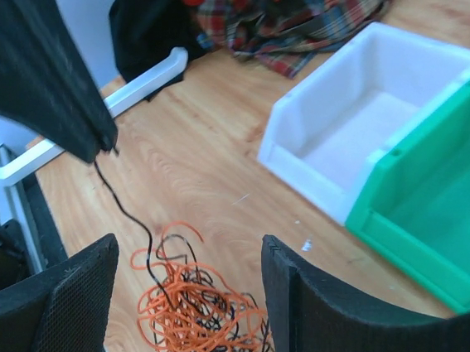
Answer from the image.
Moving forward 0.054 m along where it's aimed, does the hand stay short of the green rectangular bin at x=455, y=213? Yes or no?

Yes.

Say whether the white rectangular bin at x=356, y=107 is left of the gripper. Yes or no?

No.

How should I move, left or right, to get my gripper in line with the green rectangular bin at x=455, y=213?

Right.

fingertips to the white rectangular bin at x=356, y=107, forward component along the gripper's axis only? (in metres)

0.266 m.

